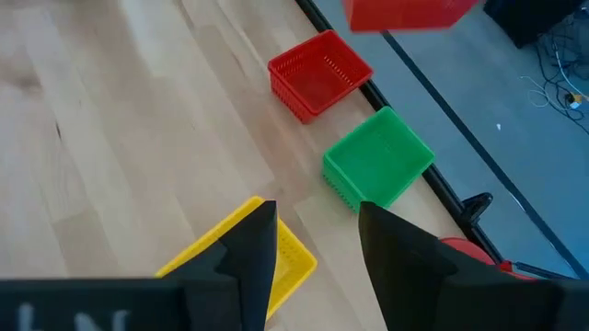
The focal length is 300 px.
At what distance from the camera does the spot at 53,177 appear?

39 cm

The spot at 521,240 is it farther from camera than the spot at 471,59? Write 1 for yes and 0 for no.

0

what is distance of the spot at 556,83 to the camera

212 cm

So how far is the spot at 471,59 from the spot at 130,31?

216 cm

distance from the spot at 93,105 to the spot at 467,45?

233 cm

